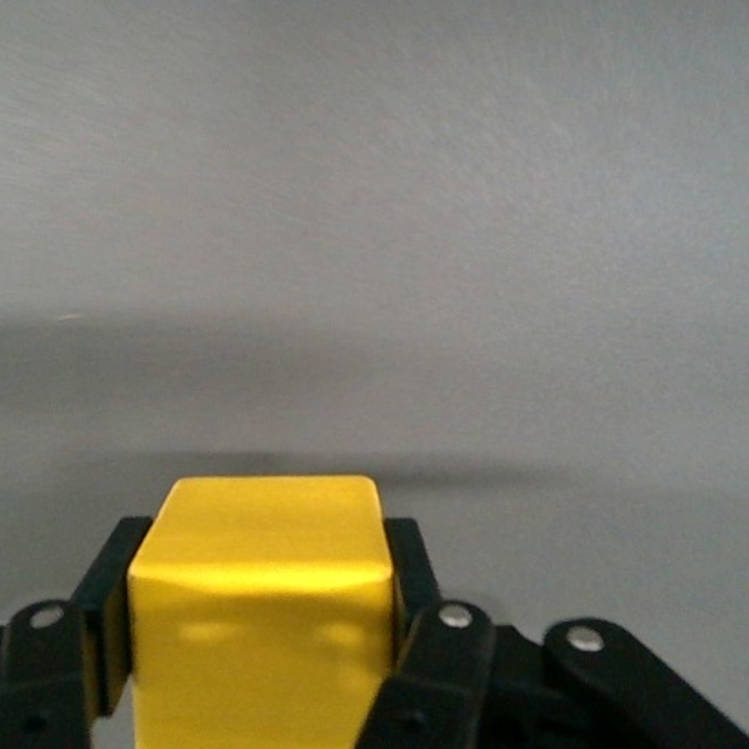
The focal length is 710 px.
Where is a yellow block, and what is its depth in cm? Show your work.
Position in the image: (260, 575)
Endpoints: (131, 612), (391, 612)
Span in the image = 391 − 131 = 260 px
Physical span ≈ 4.7 cm
Depth = focal length × physical span ÷ span in the image = 710 × 4.7 ÷ 260 = 12.8 cm
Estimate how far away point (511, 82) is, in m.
0.208
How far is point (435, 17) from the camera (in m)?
0.206
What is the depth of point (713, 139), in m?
0.209
